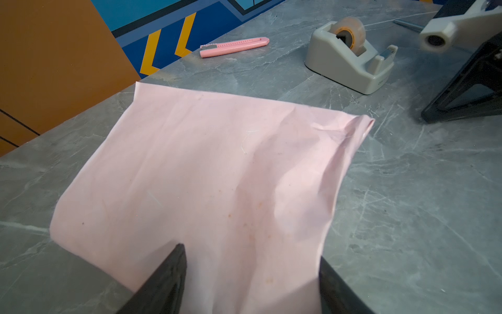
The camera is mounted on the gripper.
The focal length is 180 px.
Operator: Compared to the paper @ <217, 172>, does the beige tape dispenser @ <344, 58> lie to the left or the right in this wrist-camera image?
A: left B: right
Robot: B: right
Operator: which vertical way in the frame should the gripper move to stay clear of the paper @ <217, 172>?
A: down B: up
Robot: A: down
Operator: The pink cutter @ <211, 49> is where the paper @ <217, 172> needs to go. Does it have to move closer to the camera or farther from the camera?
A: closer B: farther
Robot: B: farther
